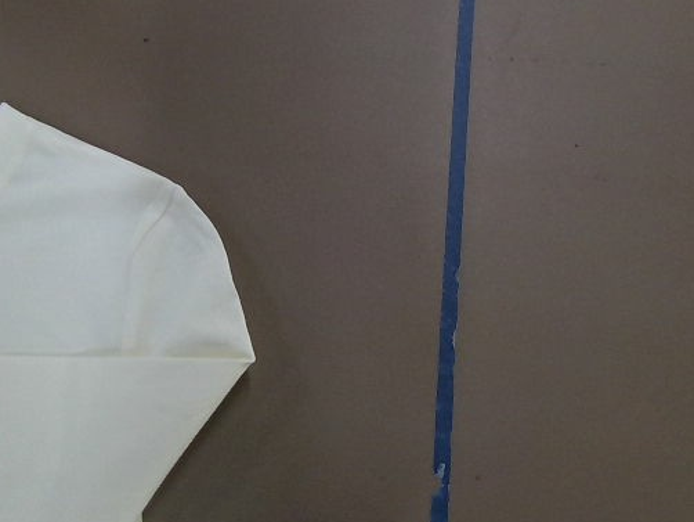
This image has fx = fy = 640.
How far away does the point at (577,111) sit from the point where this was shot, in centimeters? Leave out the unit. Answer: 41.4
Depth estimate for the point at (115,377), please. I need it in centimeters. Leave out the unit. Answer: 38.4
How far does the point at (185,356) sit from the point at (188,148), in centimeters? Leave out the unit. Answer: 13.4
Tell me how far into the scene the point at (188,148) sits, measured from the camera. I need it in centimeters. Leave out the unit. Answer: 41.6
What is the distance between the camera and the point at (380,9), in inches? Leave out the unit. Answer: 17.0
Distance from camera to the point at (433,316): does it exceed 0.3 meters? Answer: yes
